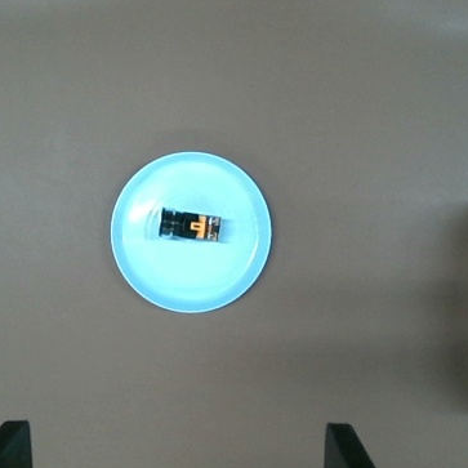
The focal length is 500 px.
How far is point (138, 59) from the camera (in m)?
0.589
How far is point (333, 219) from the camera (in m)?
0.597
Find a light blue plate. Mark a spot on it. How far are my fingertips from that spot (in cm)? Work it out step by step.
Where the fingertips would meet: at (177, 450), depth ≈ 16.4 cm
Light blue plate: at (181, 275), depth ≈ 59.5 cm
Forward = object depth − fingertip depth = 59.5 − 16.4 = 43.1 cm
Right of the fingertips ≈ -2.3 cm
Down from the fingertips ≈ -4.6 cm
Straight-line distance = √(forward² + right² + down²) = √(43.1² + (-2.3)² + (-4.6)²) = 43.4 cm
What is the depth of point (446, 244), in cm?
59.8
